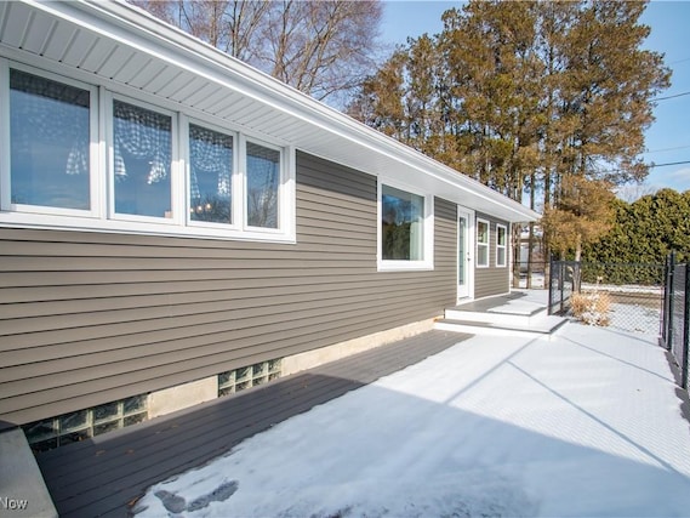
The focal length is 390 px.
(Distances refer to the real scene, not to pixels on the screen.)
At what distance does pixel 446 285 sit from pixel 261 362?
4709 mm

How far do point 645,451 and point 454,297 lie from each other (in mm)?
5354

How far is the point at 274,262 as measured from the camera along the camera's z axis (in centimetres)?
402

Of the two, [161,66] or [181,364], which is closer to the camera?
[161,66]

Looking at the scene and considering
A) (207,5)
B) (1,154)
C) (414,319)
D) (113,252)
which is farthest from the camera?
(207,5)

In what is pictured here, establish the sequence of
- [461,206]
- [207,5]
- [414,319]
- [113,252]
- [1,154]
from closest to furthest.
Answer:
[1,154], [113,252], [414,319], [461,206], [207,5]

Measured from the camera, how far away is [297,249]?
429cm

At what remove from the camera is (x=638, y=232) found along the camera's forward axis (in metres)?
13.4

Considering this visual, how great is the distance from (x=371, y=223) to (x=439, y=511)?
13.1ft

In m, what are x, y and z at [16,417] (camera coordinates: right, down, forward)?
(-1.96, 0.95, 2.32)

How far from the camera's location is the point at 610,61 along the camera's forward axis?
41.7 ft

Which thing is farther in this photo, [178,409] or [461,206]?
[461,206]

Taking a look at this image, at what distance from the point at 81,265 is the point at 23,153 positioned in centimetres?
75

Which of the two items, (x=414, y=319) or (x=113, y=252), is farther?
(x=414, y=319)

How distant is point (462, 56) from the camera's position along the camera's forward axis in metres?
13.0

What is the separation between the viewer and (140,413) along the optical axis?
9.71 ft

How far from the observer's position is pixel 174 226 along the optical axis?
3.12m

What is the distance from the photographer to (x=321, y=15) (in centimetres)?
1269

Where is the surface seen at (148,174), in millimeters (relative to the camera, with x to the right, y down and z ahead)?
(-1529, -660, 3016)

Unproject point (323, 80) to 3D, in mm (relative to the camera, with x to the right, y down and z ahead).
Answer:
(-758, -6184, 13406)

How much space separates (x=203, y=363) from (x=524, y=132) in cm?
1312

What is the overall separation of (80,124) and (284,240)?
78.9 inches

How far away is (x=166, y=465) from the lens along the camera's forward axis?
239 cm
